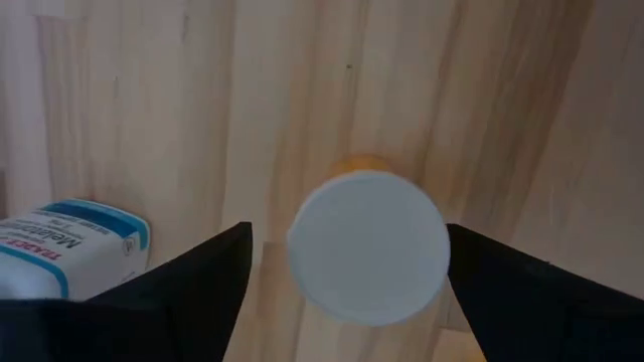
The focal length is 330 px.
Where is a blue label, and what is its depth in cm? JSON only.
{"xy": [70, 246], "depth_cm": 12.8}
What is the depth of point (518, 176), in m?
0.146
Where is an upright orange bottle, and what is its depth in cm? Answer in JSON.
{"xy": [369, 244], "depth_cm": 8.8}
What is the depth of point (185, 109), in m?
0.151
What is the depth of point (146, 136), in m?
0.156
